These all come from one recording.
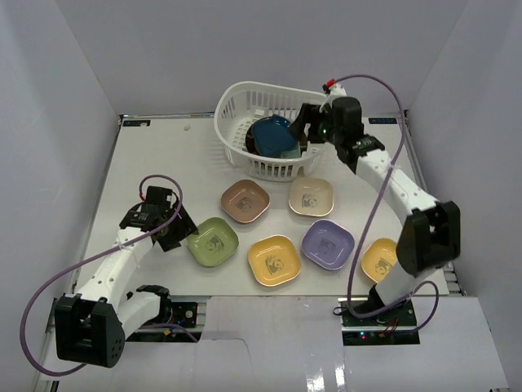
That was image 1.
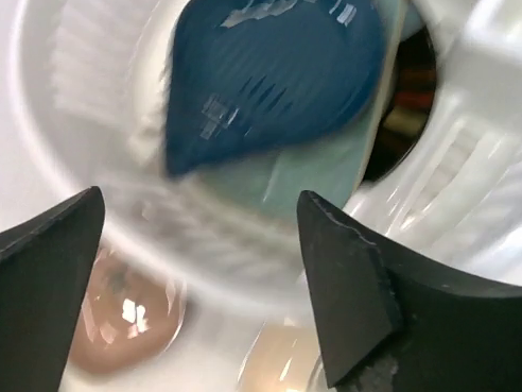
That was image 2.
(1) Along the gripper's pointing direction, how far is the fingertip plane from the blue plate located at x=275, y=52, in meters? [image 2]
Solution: 0.174
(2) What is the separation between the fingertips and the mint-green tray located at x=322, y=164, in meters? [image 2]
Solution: 0.174
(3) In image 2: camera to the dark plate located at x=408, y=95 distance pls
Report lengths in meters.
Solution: 0.320
